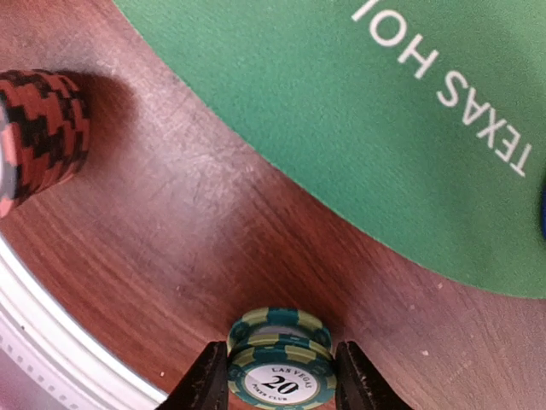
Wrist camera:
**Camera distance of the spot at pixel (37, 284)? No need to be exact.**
11 centimeters.

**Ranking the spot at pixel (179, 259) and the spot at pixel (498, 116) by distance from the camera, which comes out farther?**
The spot at pixel (179, 259).

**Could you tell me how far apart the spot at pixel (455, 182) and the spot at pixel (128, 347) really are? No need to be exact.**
15 centimeters.

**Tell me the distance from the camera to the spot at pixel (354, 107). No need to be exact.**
7 centimeters.

